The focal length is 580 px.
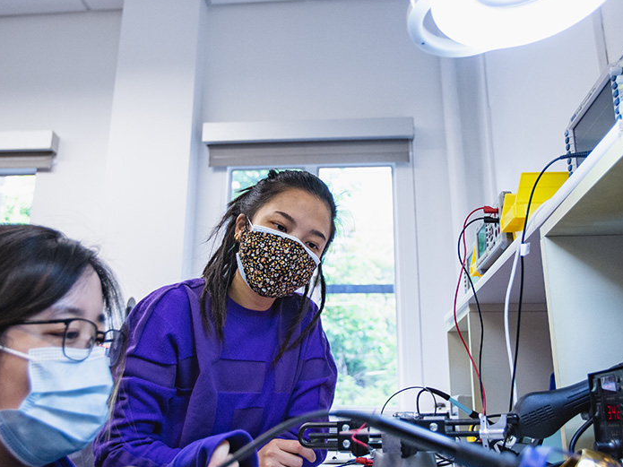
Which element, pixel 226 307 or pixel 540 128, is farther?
pixel 540 128

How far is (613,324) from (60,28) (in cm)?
312

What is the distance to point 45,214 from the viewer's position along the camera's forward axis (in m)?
2.81

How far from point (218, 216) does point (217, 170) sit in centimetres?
23

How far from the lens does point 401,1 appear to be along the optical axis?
302cm

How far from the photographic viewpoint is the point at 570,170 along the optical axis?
45.6 inches

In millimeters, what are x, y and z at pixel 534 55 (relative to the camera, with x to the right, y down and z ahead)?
(786, -628, 2095)

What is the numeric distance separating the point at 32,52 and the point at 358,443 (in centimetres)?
305

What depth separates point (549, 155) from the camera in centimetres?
185

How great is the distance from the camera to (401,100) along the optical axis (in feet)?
9.42

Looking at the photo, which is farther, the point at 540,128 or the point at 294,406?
the point at 540,128

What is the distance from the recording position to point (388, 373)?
2.57 meters

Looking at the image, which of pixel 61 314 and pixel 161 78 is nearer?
pixel 61 314

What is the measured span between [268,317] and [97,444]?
0.44m

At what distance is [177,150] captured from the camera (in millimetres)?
2710

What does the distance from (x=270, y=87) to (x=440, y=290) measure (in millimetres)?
1298

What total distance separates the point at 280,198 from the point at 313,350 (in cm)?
35

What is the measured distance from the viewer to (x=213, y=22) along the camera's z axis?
306cm

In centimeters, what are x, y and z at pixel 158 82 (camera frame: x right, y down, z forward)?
(-74, -72, 281)

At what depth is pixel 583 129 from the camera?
112cm

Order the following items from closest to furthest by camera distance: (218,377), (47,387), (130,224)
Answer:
(47,387) → (218,377) → (130,224)

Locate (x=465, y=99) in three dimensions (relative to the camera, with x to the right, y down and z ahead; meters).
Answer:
(0.72, -0.62, 2.76)

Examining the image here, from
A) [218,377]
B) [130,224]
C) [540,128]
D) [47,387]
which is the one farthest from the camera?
[130,224]
